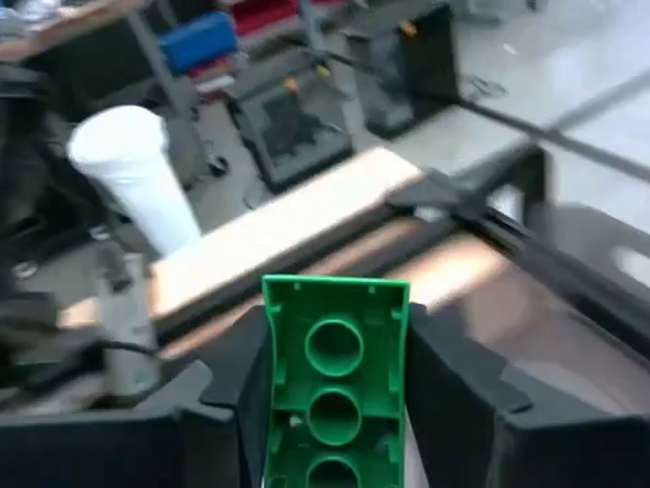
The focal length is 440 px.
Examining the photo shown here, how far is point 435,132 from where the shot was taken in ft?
7.136

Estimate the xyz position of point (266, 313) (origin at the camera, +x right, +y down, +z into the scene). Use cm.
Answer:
(-1.3, 1.5, 9.5)

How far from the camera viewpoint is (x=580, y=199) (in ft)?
5.043

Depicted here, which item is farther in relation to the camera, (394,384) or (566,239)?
(566,239)

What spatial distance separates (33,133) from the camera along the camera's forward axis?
1.353ft

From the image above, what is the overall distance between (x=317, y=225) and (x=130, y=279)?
196mm

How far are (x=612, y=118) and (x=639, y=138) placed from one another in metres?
0.185

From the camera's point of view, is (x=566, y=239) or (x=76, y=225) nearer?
(x=566, y=239)

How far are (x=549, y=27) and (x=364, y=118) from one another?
4.345 feet

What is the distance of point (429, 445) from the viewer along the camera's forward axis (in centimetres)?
8.3

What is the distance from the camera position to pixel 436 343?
82mm

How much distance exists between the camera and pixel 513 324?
0.299 meters

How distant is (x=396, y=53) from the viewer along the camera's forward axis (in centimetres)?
210.9

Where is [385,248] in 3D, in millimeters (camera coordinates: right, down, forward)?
(50, 4, 370)

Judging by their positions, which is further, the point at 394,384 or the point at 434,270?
the point at 434,270

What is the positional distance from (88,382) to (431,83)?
7.403 feet

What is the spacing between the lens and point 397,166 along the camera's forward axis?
1.603ft

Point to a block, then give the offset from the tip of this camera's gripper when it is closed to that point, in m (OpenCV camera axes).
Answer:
(333,382), offset (-0.003, 0.011, -0.014)
